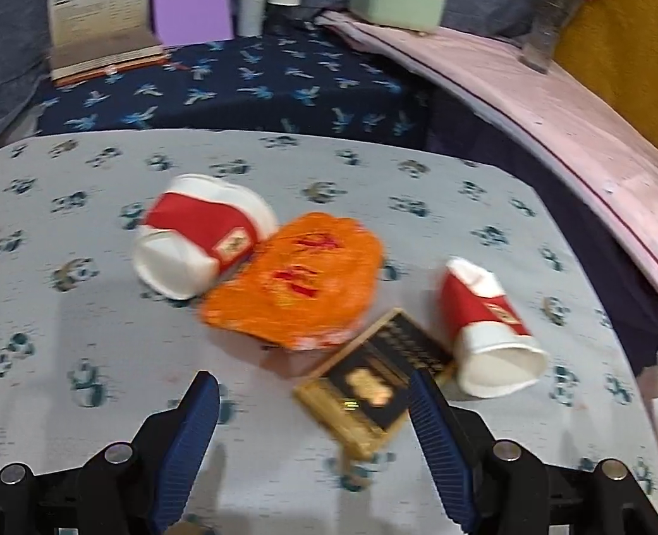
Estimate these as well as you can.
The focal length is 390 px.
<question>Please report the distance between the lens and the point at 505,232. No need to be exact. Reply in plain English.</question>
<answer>Roughly 359 millimeters from the viewpoint.</answer>
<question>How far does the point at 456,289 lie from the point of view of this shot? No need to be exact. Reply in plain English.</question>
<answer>The point at 456,289 sits about 233 millimeters away.</answer>
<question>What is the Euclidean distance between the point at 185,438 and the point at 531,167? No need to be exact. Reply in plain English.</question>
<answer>I get 699 millimeters.</answer>
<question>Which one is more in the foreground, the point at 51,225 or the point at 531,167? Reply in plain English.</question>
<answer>I'd say the point at 51,225.</answer>
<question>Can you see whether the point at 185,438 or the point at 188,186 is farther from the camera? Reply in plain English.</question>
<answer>My answer is the point at 188,186.</answer>
